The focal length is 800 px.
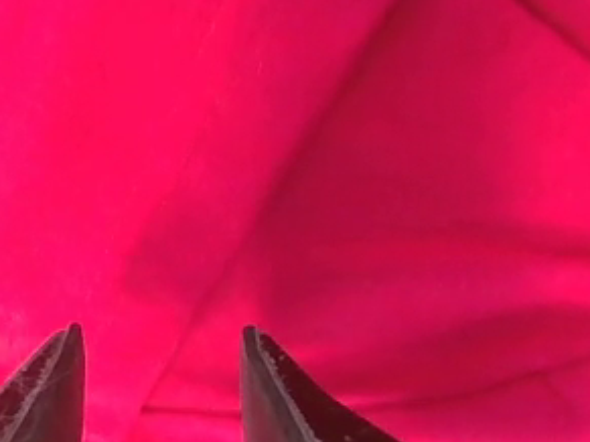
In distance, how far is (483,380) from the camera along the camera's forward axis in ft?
0.486

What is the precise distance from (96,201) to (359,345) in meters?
0.056

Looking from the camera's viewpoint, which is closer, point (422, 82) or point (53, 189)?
point (422, 82)

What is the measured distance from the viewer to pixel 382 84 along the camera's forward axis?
12.8 centimetres

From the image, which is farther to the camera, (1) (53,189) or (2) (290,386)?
(1) (53,189)

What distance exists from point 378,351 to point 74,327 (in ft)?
0.187

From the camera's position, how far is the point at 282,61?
0.127 meters

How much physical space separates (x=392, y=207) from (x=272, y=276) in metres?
0.026

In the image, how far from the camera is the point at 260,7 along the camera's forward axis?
0.125m

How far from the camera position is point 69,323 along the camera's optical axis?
0.519ft

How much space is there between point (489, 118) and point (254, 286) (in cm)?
5.1

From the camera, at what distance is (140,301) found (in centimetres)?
15.3

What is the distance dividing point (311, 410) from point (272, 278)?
47 millimetres

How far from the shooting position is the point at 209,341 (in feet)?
0.516

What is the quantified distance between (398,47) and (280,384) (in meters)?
0.054

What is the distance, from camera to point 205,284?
14.8cm

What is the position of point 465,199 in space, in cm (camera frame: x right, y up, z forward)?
(2.7, 0.3, 13.3)

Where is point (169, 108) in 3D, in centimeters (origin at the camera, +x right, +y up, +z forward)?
(-2.2, 1.9, 13.6)

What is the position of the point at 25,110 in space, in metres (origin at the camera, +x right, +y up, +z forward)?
(-0.051, 0.021, 0.145)

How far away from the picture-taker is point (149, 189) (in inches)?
5.61
